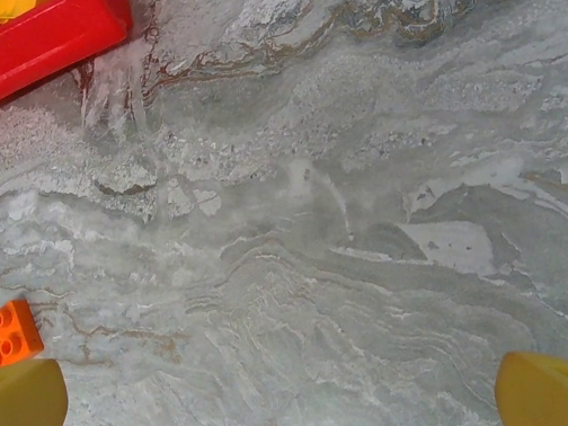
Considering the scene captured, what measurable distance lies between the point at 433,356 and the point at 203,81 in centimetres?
16.5

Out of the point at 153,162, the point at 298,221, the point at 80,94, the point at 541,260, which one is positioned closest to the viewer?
the point at 541,260

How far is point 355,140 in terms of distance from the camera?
0.19 metres

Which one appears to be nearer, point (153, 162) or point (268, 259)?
point (268, 259)

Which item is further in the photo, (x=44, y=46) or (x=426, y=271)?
(x=44, y=46)

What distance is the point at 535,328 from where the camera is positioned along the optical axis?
0.16 meters

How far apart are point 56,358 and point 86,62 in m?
0.17

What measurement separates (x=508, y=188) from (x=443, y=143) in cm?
3.0

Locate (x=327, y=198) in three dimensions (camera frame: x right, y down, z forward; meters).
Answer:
(0.019, -0.006, 0.191)

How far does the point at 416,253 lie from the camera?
175 millimetres

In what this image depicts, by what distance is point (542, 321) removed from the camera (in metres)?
0.16

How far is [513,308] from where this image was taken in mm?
161

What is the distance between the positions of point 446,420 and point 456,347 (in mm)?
27

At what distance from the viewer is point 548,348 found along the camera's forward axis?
0.510 feet

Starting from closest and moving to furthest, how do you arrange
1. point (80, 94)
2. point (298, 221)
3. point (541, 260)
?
point (541, 260)
point (298, 221)
point (80, 94)

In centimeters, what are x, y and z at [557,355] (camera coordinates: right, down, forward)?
(9.6, 5.0, 15.4)

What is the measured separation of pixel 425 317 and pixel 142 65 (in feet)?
0.62

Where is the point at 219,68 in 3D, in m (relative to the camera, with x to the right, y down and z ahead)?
(-0.033, -0.073, 0.219)

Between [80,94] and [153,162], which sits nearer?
[153,162]

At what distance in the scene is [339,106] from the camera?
0.20 meters

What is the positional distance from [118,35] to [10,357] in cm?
17.6

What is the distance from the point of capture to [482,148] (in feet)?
0.56

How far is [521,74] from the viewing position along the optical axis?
17.1cm
